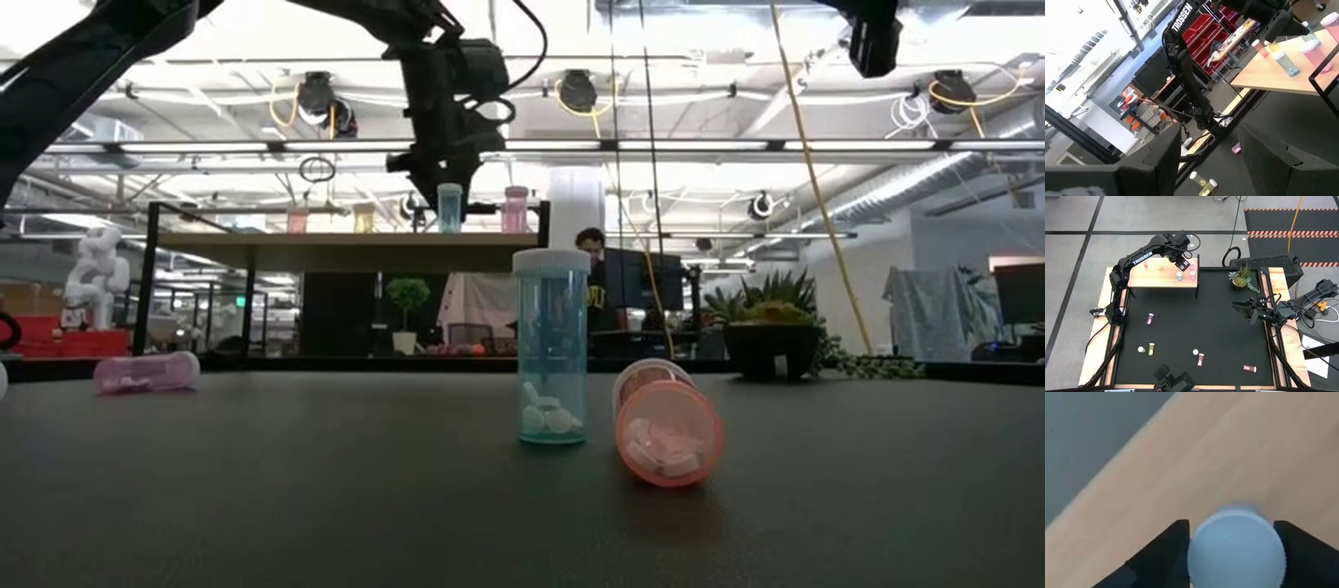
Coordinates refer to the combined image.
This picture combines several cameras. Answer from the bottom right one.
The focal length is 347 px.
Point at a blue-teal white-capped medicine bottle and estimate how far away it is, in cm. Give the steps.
Position in the image: (1235, 558)
Endpoints: (1187, 558), (1286, 558)
Size in the image = 1286 - 1187 = 99 px
Physical size ≈ 2.4 cm
Depth = focal length · physical size / size in the image = 347 · 2.4 / 99 = 8.4 cm
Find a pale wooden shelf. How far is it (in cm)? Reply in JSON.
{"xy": [1305, 477], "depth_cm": 14.1}
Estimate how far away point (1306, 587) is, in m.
0.082
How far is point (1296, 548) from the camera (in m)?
0.088
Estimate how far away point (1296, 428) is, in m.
0.141
